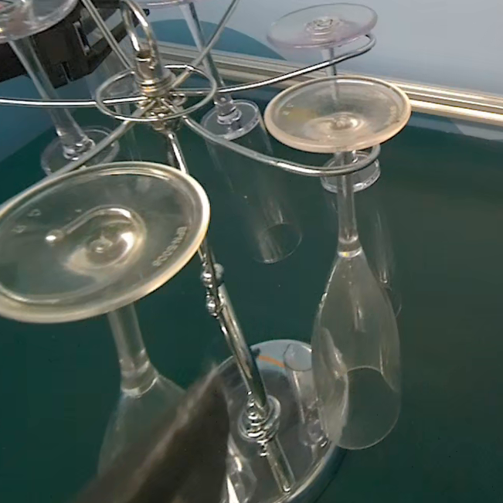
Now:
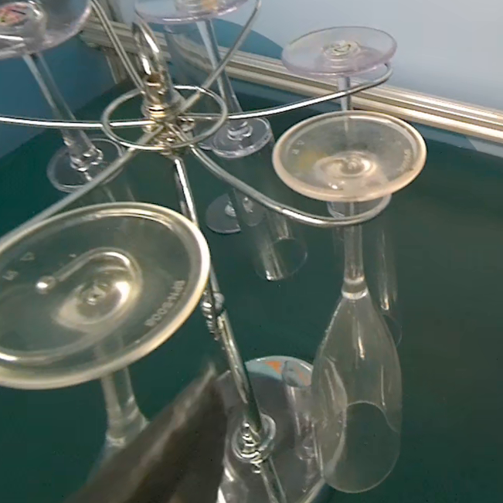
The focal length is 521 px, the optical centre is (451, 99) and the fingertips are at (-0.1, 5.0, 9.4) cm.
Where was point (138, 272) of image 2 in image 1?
[142, 224]
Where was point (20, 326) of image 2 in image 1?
[33, 272]
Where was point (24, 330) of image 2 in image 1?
[37, 276]
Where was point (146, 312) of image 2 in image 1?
[152, 255]
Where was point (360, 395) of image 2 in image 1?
[360, 360]
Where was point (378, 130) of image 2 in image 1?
[364, 91]
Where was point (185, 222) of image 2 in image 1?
[183, 177]
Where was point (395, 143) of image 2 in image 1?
[380, 101]
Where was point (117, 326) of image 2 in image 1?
[125, 270]
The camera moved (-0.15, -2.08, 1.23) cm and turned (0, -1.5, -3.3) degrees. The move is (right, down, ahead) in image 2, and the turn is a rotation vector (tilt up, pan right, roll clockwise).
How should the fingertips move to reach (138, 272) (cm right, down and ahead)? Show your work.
Match in image 1: (142, 224)
Lens distortion: small
With the camera's turn undone = (142, 224) rotated by (0, 1.5, 3.3) degrees = (154, 205)
Disparity in y = 205 - 272 = -67 px
Pixels from centre = 205 - 99 = 106 px
Depth = (focal length * move down - pixels from centre * move ahead) / disparity = (521 * (-2.08) - 106 * 1.23) / (-67) = (-1083.68 - 130.38) / (-67) = -1214.06 / (-67) = 18.1 cm
Right of the camera ≈ -10.9 cm
Down from the camera ≈ 5.7 cm
From the fingertips = (right, down, depth) - fingertips = (-10.9, 5.7, 18.1) - (-0.1, 5.0, 9.4) = (-10.8, 0.7, 8.7) cm
Between the fingers? no
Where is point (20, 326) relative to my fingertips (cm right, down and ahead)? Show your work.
Match in image 1: (33, 272)
Lens distortion: small
With the camera's turn undone = (33, 272) rotated by (0, 1.5, 3.3) degrees = (46, 245)
Disparity in y = 245 - 326 = -81 px
Pixels from centre = 245 - 99 = 146 px
Depth = (focal length * move down - pixels from centre * move ahead) / disparity = (521 * (-2.08) - 146 * 1.23) / (-81) = (-1083.68 - 179.58) / (-81) = -1263.26 / (-81) = 15.6 cm
Right of the camera ≈ -12.9 cm
Down from the camera ≈ 6.4 cm
From the fingertips = (right, down, depth) - fingertips = (-12.9, 6.4, 15.6) - (-0.1, 5.0, 9.4) = (-12.8, 1.4, 6.2) cm
Between the fingers? no
